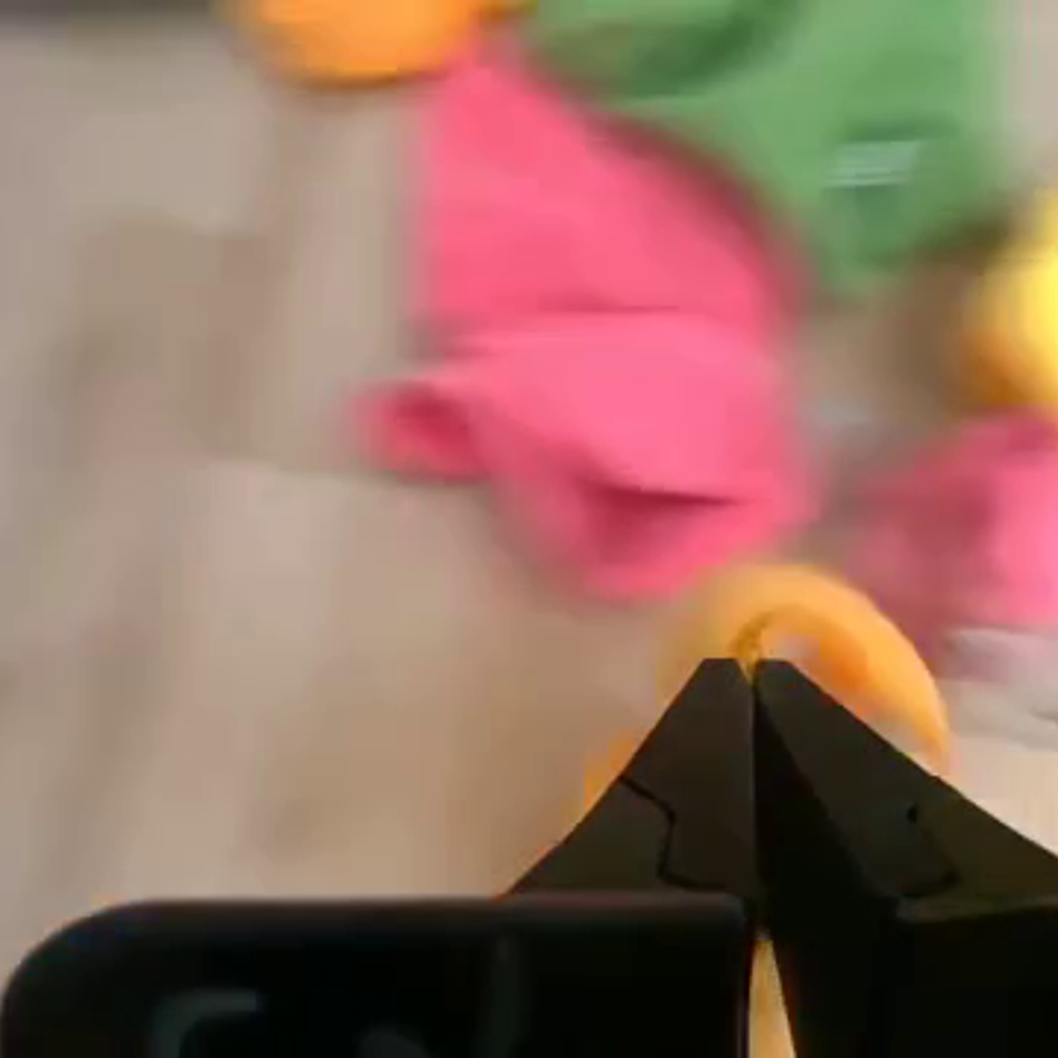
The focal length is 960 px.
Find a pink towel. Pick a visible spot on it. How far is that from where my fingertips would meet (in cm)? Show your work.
Where the fingertips would meet: pixel (764, 697), depth ≈ 10.9 cm
Pink towel: pixel (603, 398), depth ≈ 33.0 cm
Ahead = object depth − fingertip depth = 33.0 − 10.9 = 22.1 cm
Right of the fingertips ≈ -3.4 cm
Down from the fingertips ≈ -6.6 cm
Straight-line distance = √(ahead² + right² + down²) = √(22.1² + (-3.4)² + (-6.6)²) = 23.3 cm
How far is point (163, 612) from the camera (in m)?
0.303
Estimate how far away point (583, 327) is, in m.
0.330
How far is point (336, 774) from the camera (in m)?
0.315
